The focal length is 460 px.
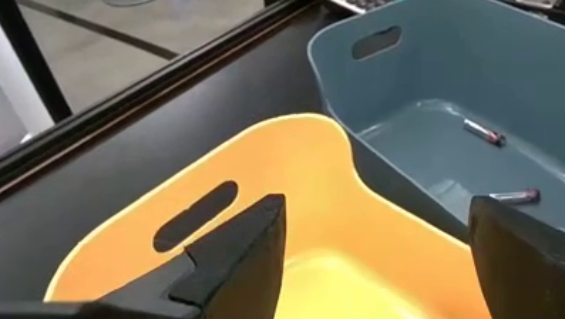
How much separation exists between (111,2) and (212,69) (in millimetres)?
3518

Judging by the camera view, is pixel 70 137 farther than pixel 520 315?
Yes

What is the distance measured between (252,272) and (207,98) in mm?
516

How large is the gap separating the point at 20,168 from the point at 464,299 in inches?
17.69

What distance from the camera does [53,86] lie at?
208.1 cm

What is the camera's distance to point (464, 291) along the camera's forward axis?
28.6cm

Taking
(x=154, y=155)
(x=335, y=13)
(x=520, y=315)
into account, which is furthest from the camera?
(x=335, y=13)

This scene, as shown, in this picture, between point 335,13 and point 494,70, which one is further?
point 335,13

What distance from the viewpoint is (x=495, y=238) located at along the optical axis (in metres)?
0.087

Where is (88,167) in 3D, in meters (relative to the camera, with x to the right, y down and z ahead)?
(-0.199, 0.007, 0.503)

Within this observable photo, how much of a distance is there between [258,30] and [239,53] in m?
0.067

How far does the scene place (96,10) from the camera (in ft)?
11.912

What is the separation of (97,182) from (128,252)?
0.792 ft

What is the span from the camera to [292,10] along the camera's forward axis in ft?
2.459

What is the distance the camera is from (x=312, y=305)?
0.336 m

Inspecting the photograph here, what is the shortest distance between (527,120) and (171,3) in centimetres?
356.8

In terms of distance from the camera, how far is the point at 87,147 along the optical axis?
0.532 m

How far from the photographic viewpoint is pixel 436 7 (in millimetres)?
432

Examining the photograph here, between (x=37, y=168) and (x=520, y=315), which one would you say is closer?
(x=520, y=315)

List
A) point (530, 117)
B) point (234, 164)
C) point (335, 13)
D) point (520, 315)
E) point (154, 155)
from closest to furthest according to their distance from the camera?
point (520, 315) → point (234, 164) → point (530, 117) → point (154, 155) → point (335, 13)

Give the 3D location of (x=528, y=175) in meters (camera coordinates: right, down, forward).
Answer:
(0.226, 0.015, 0.402)

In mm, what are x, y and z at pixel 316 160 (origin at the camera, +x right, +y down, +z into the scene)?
(25, 0, 326)

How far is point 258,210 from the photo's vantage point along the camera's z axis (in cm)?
9.8
